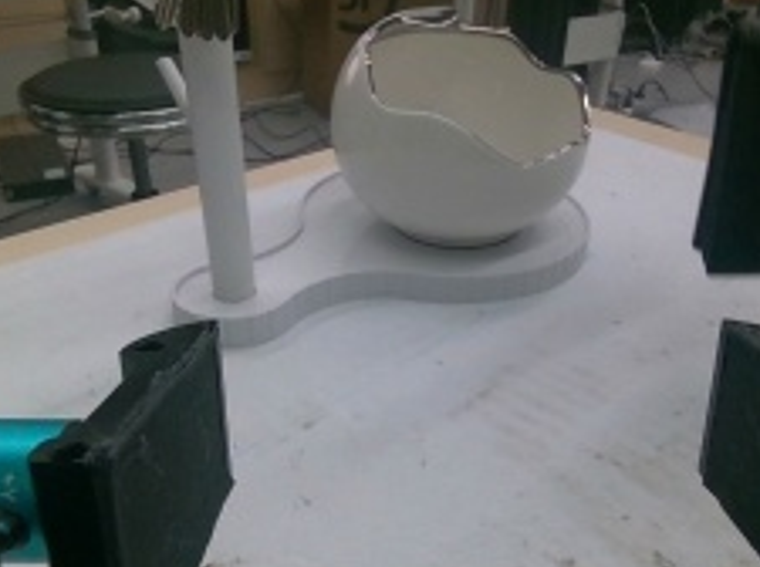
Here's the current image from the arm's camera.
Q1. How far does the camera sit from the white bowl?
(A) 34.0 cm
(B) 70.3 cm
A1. (A) 34.0 cm

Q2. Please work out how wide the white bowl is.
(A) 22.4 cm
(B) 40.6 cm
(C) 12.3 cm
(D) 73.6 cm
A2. (C) 12.3 cm

